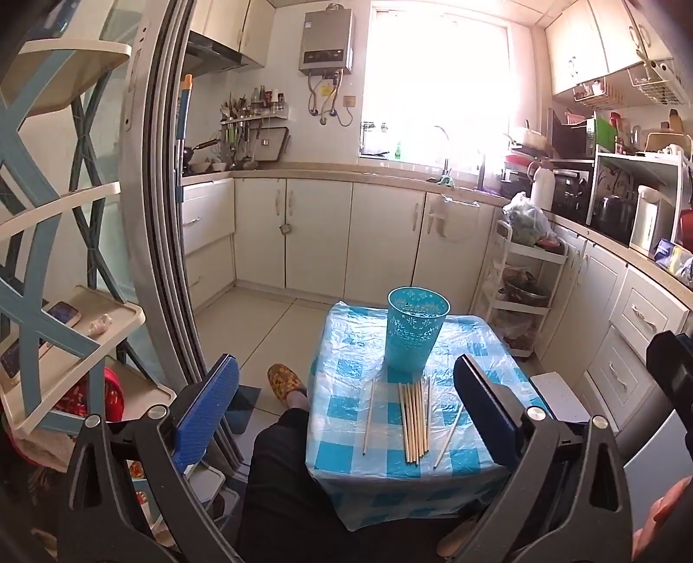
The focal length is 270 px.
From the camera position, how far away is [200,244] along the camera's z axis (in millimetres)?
1246

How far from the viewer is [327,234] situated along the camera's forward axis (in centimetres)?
143.7

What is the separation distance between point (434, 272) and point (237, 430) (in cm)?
119.5

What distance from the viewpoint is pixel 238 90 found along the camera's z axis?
1.603 metres

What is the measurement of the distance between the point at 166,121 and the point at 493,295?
4.320 ft

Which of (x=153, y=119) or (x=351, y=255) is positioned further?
(x=351, y=255)

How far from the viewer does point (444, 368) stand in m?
0.576

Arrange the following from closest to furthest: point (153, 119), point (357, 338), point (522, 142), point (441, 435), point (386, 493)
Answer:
1. point (153, 119)
2. point (386, 493)
3. point (441, 435)
4. point (357, 338)
5. point (522, 142)

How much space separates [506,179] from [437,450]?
5.828 ft

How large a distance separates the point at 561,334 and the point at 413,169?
1406 millimetres

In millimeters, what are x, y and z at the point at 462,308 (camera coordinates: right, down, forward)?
(678, 152, 1425)

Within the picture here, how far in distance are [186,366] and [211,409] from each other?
18.17 inches

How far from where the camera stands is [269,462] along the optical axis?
0.357 meters

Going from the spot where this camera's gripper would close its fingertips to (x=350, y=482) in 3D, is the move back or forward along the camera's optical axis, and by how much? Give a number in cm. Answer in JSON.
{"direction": "forward", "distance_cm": 19.1}

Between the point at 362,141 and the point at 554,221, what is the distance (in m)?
1.357

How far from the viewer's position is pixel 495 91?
1.360 meters

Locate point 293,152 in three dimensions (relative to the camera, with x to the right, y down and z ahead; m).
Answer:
(-0.379, -0.952, 1.784)

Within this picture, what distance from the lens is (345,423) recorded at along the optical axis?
42.5 cm

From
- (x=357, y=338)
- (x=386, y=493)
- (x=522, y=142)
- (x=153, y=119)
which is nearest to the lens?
(x=153, y=119)

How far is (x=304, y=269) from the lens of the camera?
5.109ft

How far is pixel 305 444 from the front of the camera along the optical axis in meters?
0.410

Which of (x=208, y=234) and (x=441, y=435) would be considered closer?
(x=441, y=435)

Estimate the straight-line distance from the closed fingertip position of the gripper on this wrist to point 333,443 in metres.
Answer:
0.343

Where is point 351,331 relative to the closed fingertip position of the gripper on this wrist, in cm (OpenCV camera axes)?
(1.8, 9.5, 56.1)

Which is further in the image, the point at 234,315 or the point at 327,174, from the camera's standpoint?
the point at 234,315

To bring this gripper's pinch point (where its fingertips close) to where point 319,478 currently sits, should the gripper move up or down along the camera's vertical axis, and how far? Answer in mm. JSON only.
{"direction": "down", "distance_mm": 262}

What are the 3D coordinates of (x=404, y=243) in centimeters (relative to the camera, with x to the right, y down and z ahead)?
(31.2, -20.0, 135.6)
